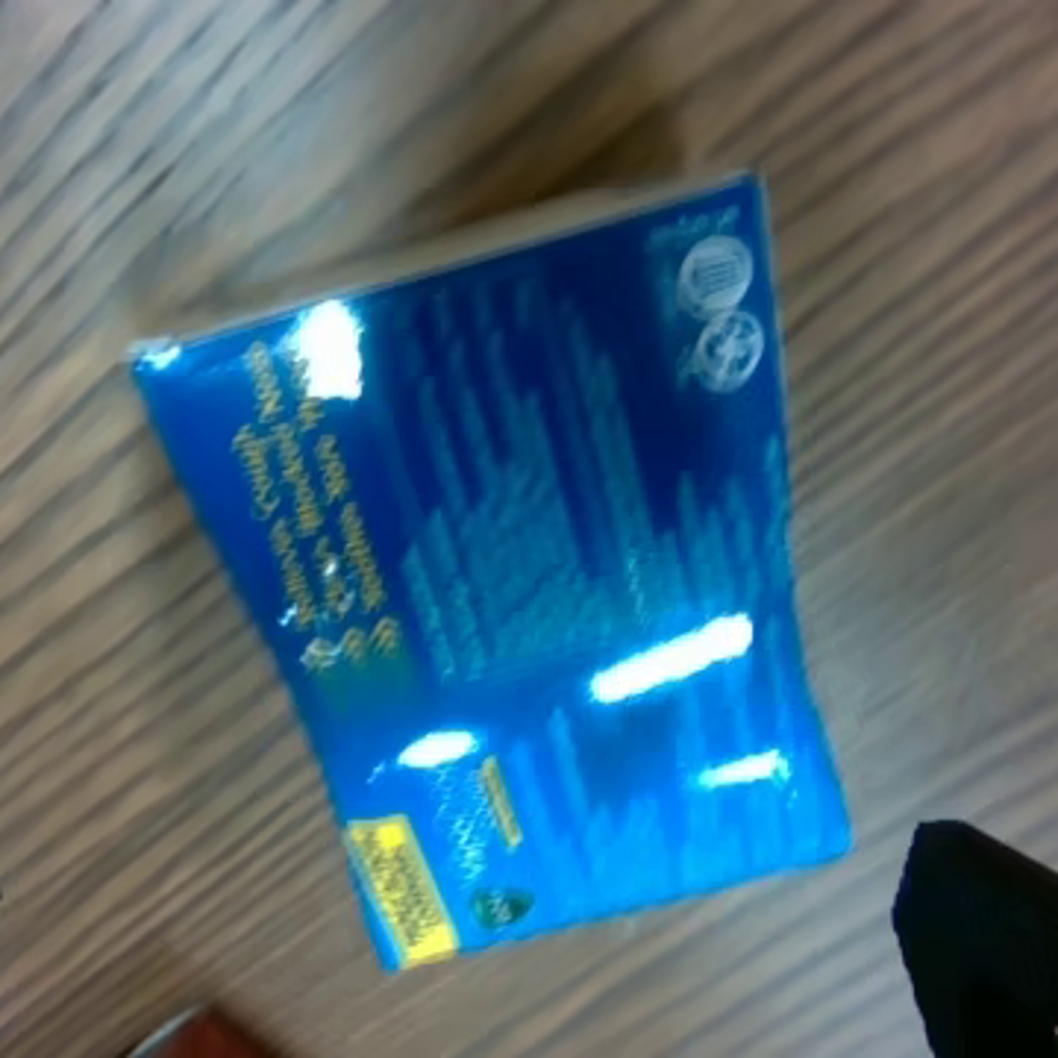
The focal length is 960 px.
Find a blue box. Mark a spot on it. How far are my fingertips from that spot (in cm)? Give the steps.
Where the fingertips would meet: at (430, 875), depth ≈ 9.5 cm
Blue box: at (477, 439), depth ≈ 12.5 cm
Forward = object depth − fingertip depth = 12.5 − 9.5 = 3.0 cm
Right of the fingertips ≈ 0.6 cm
Down from the fingertips ≈ -4.6 cm
Straight-line distance = √(forward² + right² + down²) = √(3.0² + 0.6² + (-4.6)²) = 5.5 cm
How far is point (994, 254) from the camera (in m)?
0.146
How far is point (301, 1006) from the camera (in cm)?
21.0
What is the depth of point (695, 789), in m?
0.149
